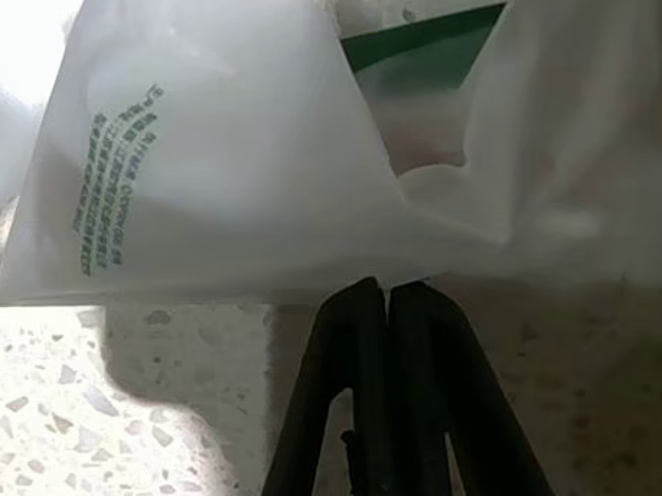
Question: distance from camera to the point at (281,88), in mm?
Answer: About 121 mm.

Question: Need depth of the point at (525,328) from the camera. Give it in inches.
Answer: Somewhere near 6 in.

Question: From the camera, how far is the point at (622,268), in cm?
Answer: Its depth is about 14 cm.

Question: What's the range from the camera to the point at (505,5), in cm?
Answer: Close to 12 cm.

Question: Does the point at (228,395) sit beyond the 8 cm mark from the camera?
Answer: Yes.

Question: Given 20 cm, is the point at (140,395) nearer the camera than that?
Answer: Yes.

